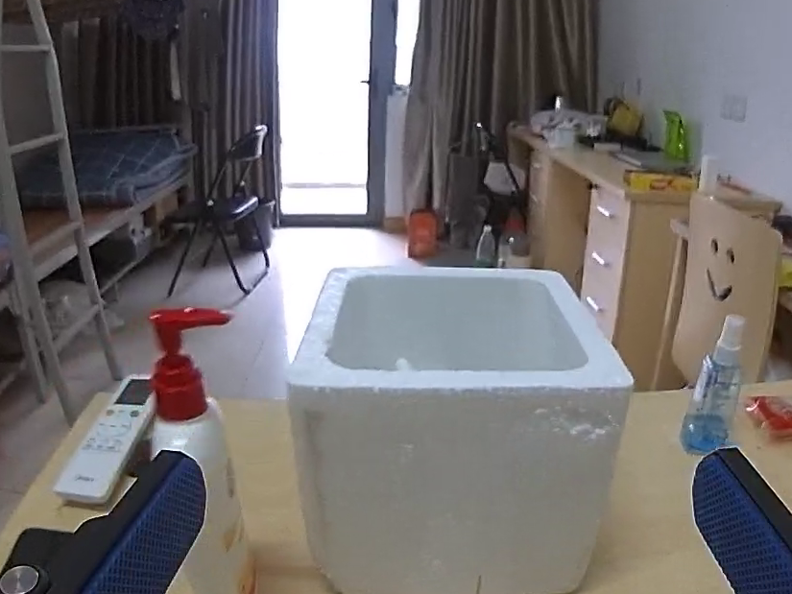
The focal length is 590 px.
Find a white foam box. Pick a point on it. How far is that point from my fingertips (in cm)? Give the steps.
Where the fingertips would meet: pixel (446, 436), depth: about 13.1 cm
White foam box: pixel (458, 439), depth: about 28.9 cm
Forward = object depth - fingertip depth = 28.9 - 13.1 = 15.8 cm
Right of the fingertips: about 0.6 cm
Down from the fingertips: about 4.4 cm
Total distance = sqrt(forward^2 + right^2 + down^2) = sqrt(15.8^2 + 0.6^2 + 4.4^2) = 16.4 cm
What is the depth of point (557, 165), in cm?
252.9
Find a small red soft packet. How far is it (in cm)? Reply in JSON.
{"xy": [784, 415], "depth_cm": 50.2}
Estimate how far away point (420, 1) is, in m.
3.332
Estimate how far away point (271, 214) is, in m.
3.565
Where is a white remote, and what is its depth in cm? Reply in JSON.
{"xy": [108, 439], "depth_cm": 42.9}
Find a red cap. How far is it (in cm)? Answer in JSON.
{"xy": [180, 391], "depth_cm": 25.9}
